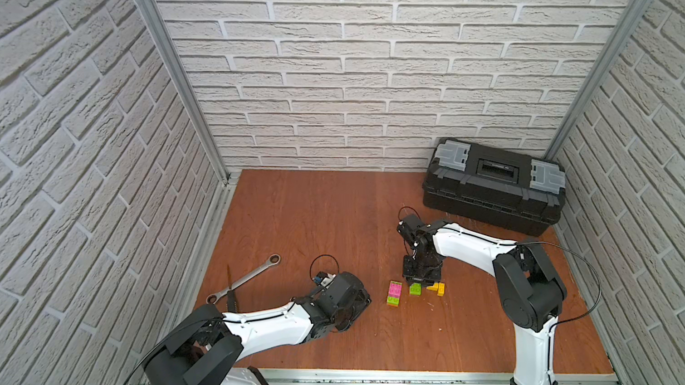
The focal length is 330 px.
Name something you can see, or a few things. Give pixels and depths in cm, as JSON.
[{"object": "black plastic toolbox", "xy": [510, 190], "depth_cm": 96.6}, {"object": "silver ratchet wrench", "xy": [274, 260], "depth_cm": 99.2}]
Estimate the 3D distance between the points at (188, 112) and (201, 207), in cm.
30.7
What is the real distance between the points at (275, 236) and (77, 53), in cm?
63.8
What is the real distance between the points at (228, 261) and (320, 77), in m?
0.619
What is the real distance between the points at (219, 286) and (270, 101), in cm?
58.1
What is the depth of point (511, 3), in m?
0.818
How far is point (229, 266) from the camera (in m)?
0.982
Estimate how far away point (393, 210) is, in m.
1.136
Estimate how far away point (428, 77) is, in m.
0.969
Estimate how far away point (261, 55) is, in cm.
91.8
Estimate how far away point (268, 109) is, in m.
1.057
